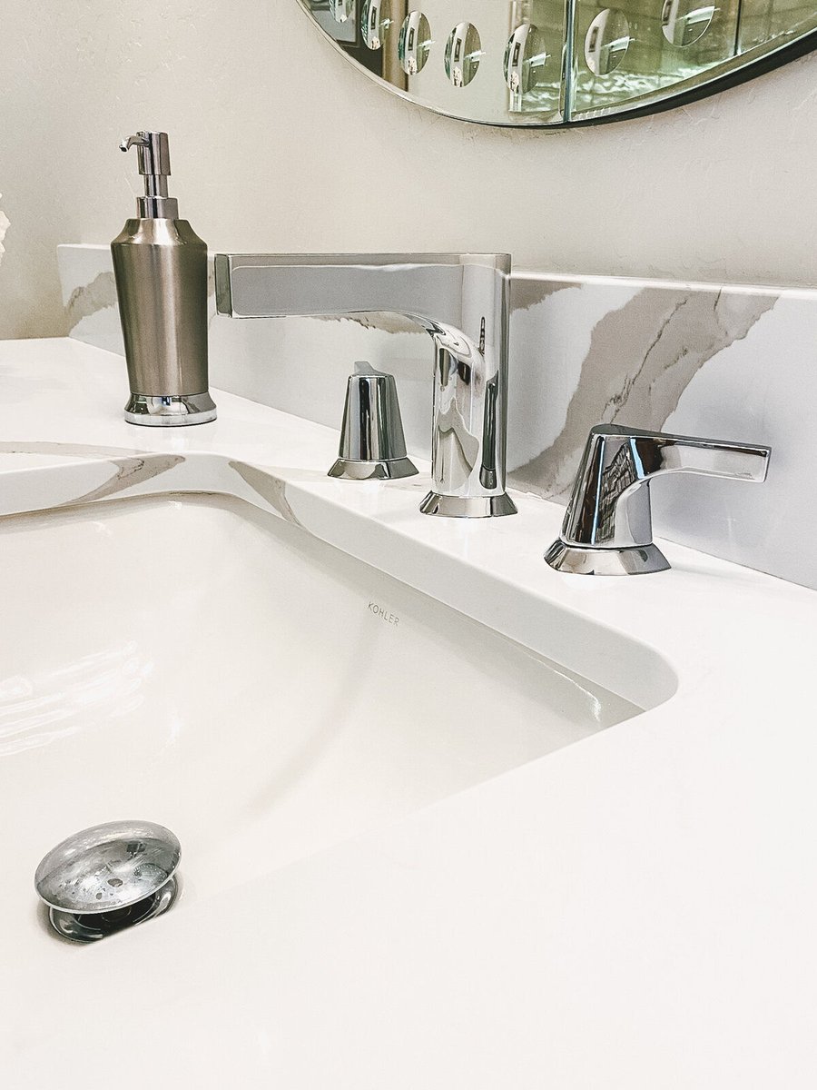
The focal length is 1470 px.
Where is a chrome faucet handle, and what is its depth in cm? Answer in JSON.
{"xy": [625, 496], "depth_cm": 68.3}
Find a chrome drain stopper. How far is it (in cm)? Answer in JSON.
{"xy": [109, 878], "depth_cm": 65.6}
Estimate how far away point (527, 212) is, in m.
0.829
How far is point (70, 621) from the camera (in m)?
0.841
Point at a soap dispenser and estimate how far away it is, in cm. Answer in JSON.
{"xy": [162, 300], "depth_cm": 94.4}
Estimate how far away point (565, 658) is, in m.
0.654
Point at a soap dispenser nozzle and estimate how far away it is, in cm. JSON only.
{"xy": [153, 174], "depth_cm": 97.2}
